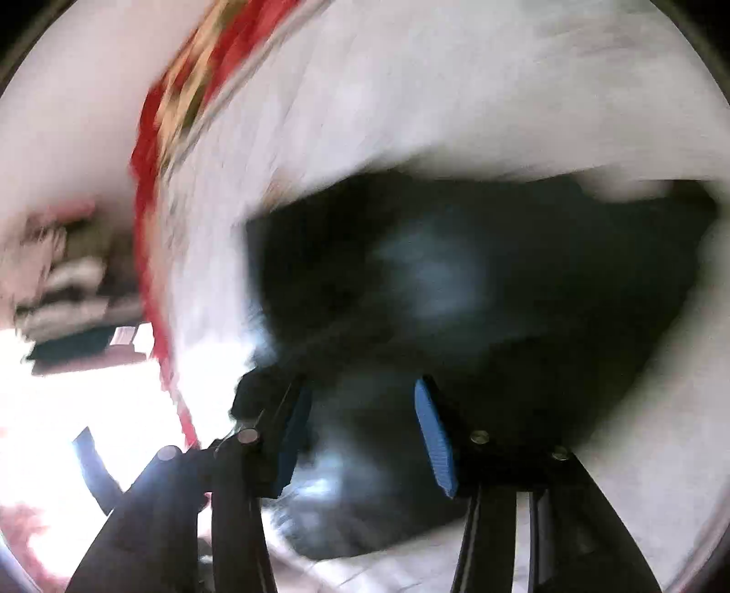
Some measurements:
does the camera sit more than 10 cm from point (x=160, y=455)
nope
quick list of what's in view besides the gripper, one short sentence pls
A crumpled dark cloth, a pale surface with a red patterned edge, and a stack of folded fabric.
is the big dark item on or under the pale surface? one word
On
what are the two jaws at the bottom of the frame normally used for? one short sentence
They're used to grasp and hold objects.
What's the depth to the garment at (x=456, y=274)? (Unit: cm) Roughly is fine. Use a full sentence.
The z-distance from the camera to the garment at (x=456, y=274) is 13 cm.
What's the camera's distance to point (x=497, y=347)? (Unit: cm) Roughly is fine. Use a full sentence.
Point (x=497, y=347) is at a depth of 12 cm.
